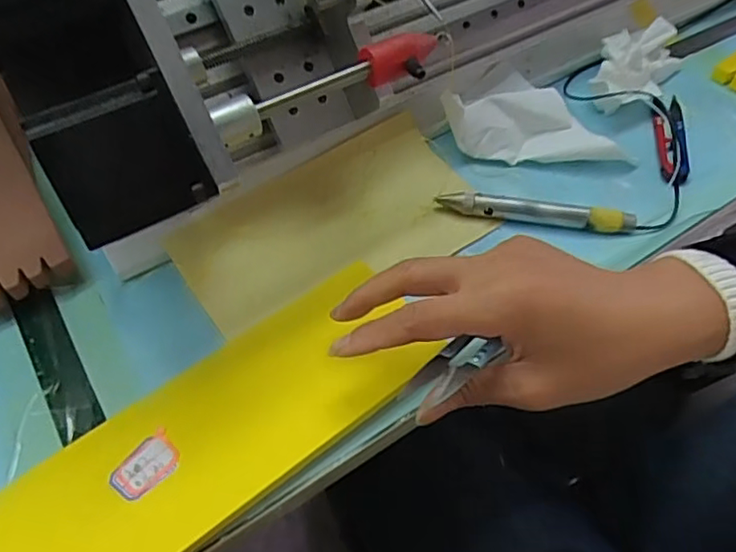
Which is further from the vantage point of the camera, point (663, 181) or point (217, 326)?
point (663, 181)

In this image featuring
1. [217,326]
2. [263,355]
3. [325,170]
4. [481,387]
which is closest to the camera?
[481,387]

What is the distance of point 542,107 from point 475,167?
68mm

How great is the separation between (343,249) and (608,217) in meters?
0.169

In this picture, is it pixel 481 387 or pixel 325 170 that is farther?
pixel 325 170

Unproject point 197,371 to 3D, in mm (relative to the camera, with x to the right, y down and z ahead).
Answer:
(-90, 50, 312)

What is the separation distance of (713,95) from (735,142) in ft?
0.168

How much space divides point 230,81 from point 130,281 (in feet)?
0.449

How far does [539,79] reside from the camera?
18.65 inches

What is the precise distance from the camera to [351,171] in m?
0.408

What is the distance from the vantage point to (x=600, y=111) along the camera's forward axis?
45.5cm

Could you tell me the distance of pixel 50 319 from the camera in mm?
355

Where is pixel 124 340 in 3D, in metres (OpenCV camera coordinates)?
(-0.140, 0.037, 0.341)

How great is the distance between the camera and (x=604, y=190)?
40.7cm

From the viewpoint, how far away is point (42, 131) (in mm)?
224

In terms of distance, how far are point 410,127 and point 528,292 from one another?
8.48 inches

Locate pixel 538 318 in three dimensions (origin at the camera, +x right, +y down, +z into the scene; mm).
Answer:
(72, 18, 250)

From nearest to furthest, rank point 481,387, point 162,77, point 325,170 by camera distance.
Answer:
1. point 162,77
2. point 481,387
3. point 325,170

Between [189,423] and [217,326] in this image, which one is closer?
[189,423]

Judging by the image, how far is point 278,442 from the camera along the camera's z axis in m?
0.296

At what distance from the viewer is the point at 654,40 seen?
0.478 meters

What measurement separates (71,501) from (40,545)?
0.021 meters

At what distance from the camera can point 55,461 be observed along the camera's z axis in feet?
0.951
